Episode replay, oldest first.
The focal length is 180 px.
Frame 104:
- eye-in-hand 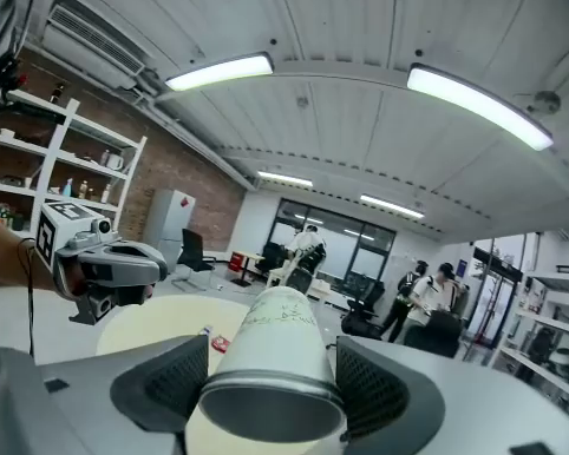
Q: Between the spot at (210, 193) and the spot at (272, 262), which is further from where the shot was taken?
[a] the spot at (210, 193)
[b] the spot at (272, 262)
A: [b] the spot at (272, 262)
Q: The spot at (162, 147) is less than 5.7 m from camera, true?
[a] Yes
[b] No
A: [a] Yes
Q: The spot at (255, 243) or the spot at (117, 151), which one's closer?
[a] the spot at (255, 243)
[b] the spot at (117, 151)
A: [b] the spot at (117, 151)
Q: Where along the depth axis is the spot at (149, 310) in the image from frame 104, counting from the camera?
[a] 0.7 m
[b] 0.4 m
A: [a] 0.7 m
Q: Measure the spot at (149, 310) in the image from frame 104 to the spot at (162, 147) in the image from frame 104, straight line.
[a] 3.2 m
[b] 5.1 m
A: [a] 3.2 m
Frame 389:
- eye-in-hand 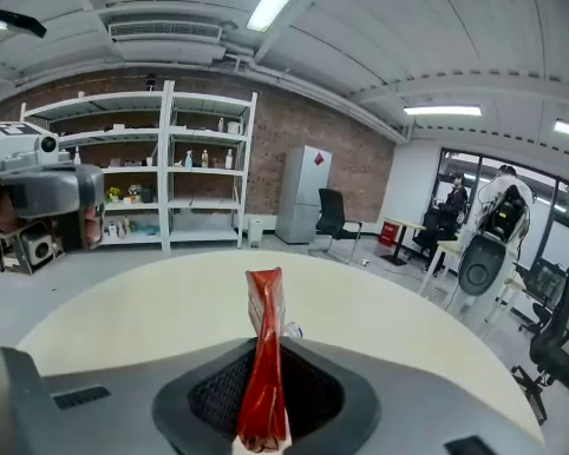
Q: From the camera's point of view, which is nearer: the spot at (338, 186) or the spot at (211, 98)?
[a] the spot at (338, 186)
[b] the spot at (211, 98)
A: [b] the spot at (211, 98)
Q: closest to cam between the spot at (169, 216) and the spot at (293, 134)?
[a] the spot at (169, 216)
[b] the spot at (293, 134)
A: [a] the spot at (169, 216)
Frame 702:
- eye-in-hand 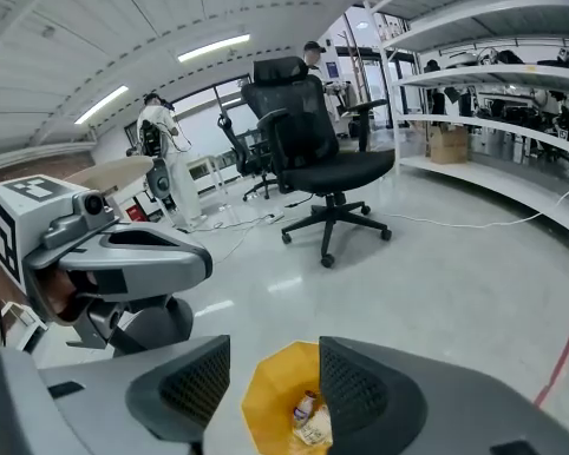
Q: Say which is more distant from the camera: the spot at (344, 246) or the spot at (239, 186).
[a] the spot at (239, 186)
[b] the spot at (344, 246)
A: [a] the spot at (239, 186)
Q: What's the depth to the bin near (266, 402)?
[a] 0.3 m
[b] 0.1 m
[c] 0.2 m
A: [a] 0.3 m
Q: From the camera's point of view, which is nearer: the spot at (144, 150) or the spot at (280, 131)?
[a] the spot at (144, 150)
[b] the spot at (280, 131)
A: [b] the spot at (280, 131)
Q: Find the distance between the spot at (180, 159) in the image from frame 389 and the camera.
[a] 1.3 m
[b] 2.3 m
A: [b] 2.3 m
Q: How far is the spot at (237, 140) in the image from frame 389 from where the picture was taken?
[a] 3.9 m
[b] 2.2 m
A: [b] 2.2 m
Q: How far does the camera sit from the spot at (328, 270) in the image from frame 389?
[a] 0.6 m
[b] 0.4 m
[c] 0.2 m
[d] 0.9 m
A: [a] 0.6 m
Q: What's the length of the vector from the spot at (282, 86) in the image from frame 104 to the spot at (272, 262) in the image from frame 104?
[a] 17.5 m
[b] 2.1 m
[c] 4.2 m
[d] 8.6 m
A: [c] 4.2 m
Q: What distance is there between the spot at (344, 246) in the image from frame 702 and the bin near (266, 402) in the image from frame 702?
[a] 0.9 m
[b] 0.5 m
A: [a] 0.9 m
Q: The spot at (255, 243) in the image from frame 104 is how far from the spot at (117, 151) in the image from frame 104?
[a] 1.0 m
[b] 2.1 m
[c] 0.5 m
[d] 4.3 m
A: [d] 4.3 m
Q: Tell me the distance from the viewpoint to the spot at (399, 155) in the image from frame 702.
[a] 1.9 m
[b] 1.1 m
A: [a] 1.9 m
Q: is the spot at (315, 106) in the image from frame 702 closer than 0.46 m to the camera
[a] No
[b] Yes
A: [a] No
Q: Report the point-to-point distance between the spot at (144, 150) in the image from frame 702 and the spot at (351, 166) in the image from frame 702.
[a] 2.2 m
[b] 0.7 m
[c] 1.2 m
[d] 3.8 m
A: [a] 2.2 m
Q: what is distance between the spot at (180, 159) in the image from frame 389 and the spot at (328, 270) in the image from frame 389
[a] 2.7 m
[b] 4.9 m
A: [a] 2.7 m
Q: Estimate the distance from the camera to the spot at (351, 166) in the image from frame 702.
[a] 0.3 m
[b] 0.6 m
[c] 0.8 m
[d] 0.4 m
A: [c] 0.8 m
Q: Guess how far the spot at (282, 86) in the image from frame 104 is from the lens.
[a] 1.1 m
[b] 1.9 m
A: [b] 1.9 m
